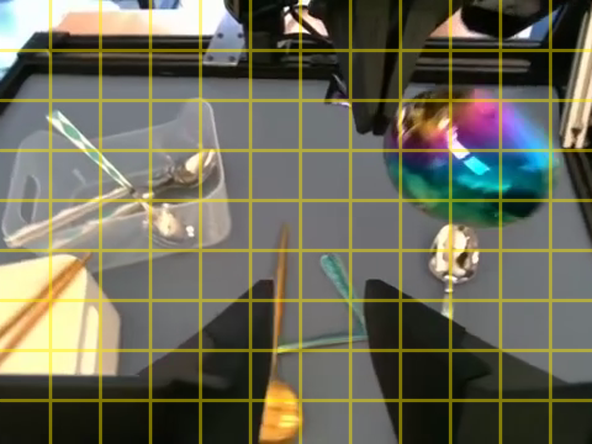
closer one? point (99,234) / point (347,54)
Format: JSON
{"estimate": "point (347,54)"}
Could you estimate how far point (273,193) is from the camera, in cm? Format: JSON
{"estimate_cm": 43.7}
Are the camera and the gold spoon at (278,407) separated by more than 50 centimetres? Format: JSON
{"estimate": false}
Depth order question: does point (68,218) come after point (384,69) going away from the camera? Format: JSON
{"estimate": true}
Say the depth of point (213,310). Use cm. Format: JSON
{"estimate_cm": 36.4}
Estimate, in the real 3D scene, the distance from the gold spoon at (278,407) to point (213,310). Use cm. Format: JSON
{"estimate_cm": 10.6}
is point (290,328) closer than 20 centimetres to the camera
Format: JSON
{"estimate": false}
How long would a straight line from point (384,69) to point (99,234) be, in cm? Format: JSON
{"estimate_cm": 27.7}
